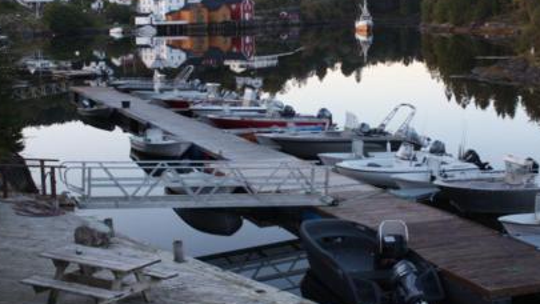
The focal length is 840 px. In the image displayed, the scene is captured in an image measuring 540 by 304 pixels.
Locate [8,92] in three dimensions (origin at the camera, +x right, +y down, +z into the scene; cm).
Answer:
(-734, -167, 2389)

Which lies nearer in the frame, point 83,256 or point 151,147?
point 83,256

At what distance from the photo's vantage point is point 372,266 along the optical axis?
50.2 feet

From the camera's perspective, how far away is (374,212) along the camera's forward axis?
18084mm

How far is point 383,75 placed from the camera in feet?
205

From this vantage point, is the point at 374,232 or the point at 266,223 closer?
the point at 374,232

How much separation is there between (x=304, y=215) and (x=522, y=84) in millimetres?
37235

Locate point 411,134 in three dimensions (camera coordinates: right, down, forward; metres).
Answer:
(4.76, -0.61, 28.27)

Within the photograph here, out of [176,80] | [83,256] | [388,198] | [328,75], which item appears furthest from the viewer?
[328,75]

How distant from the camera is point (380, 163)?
881 inches

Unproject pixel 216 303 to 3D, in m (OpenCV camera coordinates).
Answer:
(-0.72, 2.05, 11.48)

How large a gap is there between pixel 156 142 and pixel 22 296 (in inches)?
675

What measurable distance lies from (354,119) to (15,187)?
12.5 m

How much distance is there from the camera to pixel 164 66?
233 ft

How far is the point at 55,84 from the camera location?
51.1m

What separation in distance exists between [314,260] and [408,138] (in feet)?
44.7

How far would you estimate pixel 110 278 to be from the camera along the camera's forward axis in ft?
38.4

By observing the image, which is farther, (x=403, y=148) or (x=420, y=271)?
(x=403, y=148)

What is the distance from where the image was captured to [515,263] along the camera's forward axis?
14.5 metres

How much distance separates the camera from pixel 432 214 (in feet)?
58.5

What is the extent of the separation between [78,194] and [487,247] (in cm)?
984

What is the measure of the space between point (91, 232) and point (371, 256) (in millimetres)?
5187

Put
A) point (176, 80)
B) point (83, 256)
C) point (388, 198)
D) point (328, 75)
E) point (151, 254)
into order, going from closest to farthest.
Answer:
point (83, 256), point (151, 254), point (388, 198), point (176, 80), point (328, 75)
